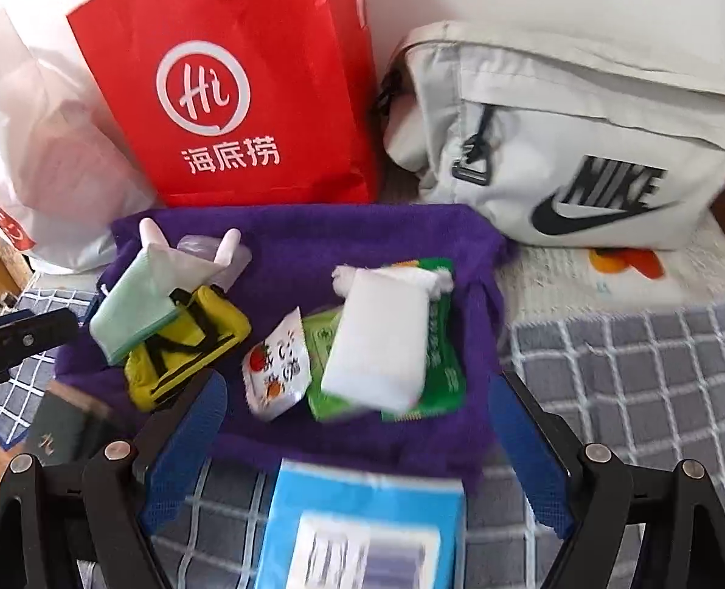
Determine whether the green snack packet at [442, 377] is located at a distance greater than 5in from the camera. Yes
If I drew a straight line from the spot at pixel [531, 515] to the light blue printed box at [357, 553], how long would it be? approx 111mm
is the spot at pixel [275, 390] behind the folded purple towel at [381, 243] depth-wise No
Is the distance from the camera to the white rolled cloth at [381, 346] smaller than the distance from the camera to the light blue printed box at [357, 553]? No
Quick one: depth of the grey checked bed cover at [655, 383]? Roughly 208mm from the viewpoint.
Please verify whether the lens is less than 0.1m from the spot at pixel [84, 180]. No
